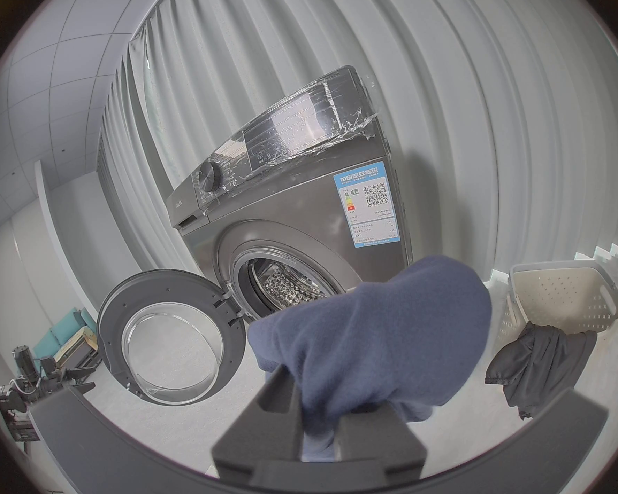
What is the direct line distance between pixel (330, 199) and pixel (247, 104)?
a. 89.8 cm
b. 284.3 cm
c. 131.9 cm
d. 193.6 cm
a
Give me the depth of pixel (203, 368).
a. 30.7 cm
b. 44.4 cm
b
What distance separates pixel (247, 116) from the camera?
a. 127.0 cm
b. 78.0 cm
b
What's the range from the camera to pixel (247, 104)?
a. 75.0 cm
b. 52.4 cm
a
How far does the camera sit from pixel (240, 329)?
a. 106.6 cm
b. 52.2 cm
b
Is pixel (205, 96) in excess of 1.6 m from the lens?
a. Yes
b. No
b
